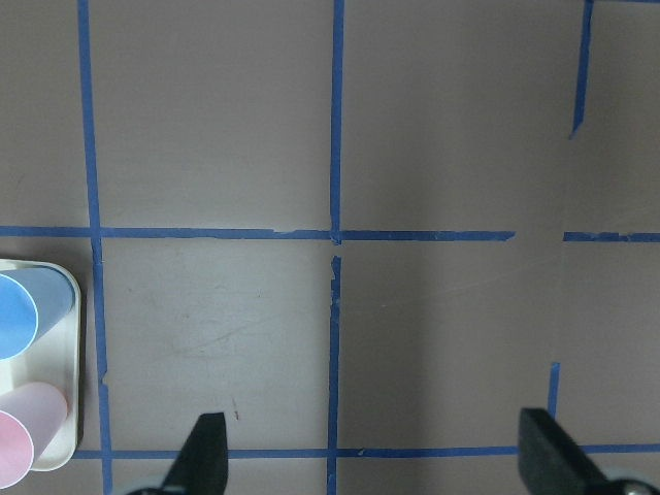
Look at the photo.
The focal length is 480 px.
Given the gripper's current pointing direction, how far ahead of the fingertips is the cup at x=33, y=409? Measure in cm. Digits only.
26.5

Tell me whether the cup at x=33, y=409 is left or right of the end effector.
left

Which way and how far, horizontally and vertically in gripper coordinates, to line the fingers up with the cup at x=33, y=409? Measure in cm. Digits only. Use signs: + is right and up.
-29.1, -12.2

